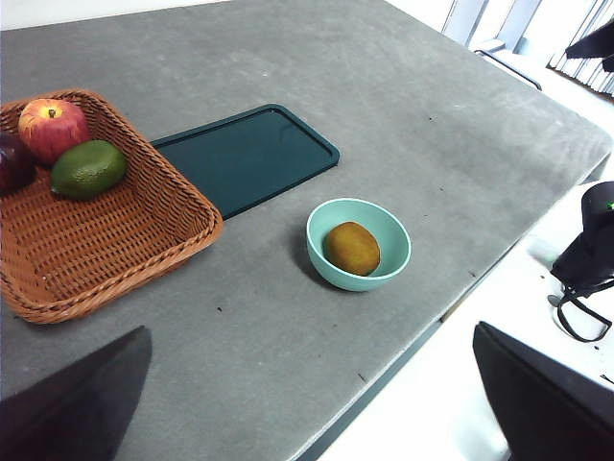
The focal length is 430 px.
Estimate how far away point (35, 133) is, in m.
0.46
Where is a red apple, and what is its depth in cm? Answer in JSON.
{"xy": [53, 128], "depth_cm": 46.5}
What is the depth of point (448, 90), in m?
0.89
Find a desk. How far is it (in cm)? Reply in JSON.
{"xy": [403, 115], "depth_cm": 78.7}
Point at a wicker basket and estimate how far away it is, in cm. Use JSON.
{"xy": [116, 250], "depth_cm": 45.5}
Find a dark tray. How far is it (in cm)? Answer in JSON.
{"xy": [245, 155], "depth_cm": 61.5}
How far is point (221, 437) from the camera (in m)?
0.36
